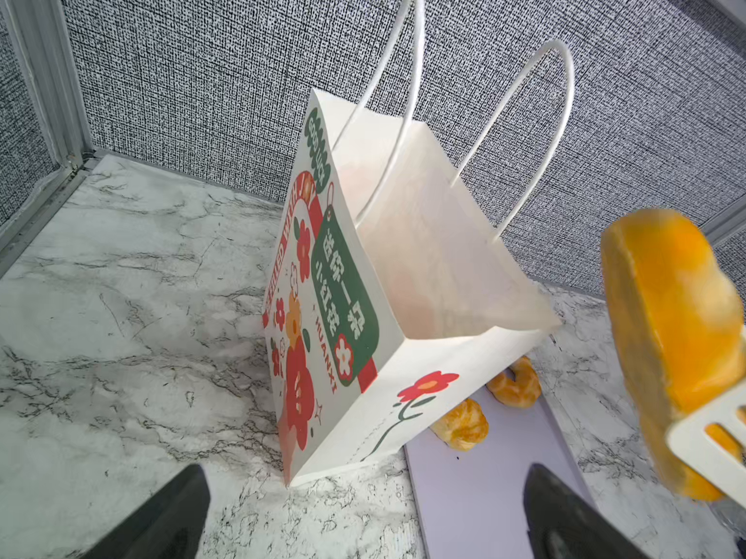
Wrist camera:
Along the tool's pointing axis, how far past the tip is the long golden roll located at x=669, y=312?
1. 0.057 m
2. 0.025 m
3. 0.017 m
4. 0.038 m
4.
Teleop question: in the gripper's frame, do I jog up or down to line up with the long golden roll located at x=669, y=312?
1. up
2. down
1.
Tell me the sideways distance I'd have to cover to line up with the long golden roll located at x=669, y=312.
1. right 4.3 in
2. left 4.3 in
1.
